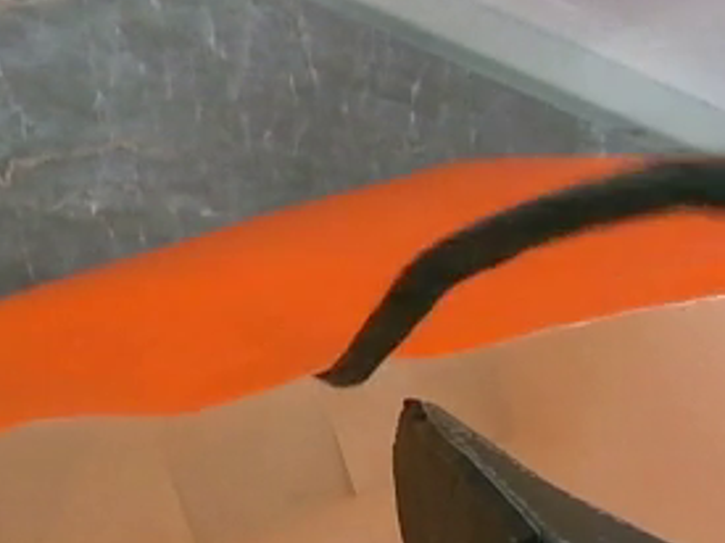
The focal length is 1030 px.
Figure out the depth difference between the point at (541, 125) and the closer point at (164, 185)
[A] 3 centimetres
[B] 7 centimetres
B
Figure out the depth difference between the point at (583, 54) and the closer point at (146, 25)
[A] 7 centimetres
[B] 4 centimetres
A
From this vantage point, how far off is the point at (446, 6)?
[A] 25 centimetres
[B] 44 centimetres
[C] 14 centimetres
B
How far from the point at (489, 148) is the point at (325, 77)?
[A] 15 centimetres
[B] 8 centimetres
B
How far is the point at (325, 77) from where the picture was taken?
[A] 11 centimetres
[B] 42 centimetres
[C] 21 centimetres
B
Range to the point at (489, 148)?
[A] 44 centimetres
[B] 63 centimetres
A
